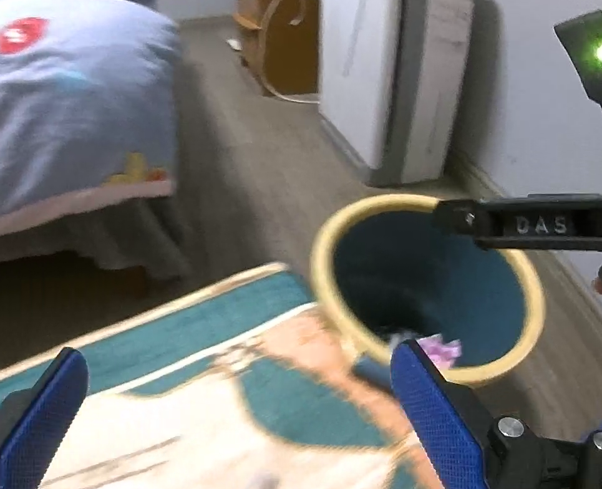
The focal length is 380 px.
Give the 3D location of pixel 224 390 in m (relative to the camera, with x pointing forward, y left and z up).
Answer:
(0.307, 0.062, -0.125)

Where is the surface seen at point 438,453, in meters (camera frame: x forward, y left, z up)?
(0.081, -0.036, -0.051)

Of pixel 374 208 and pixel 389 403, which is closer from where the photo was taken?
pixel 389 403

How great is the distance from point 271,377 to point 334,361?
5.8cm

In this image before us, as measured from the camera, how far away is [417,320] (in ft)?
1.866

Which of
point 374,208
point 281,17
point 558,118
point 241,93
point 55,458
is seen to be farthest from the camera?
point 241,93

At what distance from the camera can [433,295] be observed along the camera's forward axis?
54.4 cm

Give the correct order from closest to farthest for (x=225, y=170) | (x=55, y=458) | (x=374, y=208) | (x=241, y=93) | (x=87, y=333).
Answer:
(x=55, y=458), (x=374, y=208), (x=87, y=333), (x=225, y=170), (x=241, y=93)

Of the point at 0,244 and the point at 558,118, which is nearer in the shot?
the point at 0,244

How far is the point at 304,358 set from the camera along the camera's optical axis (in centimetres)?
33.3

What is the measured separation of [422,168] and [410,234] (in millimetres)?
538

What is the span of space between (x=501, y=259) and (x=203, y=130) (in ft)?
3.259

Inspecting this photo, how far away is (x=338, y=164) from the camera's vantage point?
3.407 ft

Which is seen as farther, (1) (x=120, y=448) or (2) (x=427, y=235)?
(2) (x=427, y=235)

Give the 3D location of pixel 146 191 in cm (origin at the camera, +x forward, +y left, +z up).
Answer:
(41.5, 17.7, 6.2)

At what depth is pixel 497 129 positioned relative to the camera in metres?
0.828

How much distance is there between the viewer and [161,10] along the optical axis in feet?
7.844

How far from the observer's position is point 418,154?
935 mm

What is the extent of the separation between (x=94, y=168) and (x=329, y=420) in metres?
0.356

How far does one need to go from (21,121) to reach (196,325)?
0.318m

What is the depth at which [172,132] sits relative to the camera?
428mm

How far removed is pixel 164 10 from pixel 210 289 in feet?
9.439

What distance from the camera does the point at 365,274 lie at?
0.523 m
